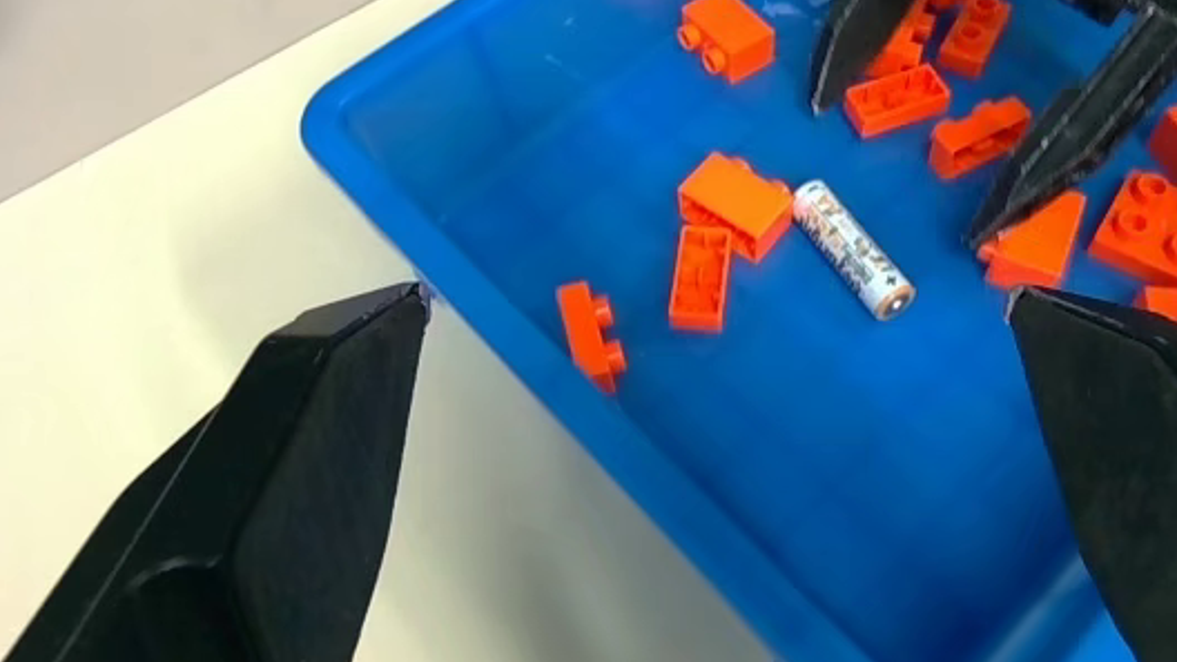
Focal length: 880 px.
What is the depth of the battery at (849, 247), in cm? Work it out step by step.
Actual size ≈ 4.6 cm
Edge pixels: (800, 186), (901, 311)
Apparent size = √((901 - 800)² + (311 - 186)²) = 161 px
Depth = focal length · actual size / apparent size = 880 · 4.6 / 161 = 25.1 cm
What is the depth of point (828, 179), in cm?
27.1
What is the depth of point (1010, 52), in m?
0.290
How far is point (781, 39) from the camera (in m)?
0.304
